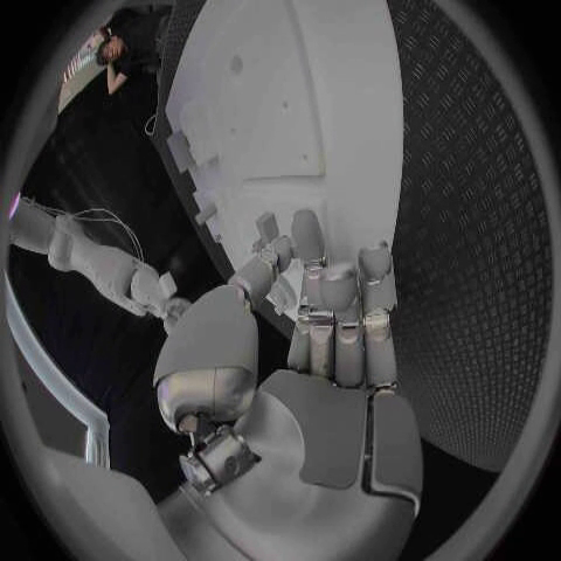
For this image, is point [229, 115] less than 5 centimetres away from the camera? Nope
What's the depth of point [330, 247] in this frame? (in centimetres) ~14 centimetres
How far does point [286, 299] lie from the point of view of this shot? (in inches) ~10 inches
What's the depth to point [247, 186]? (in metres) ~0.17 metres
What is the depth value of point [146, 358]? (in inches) ~41 inches
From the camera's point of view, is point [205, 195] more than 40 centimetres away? Nope
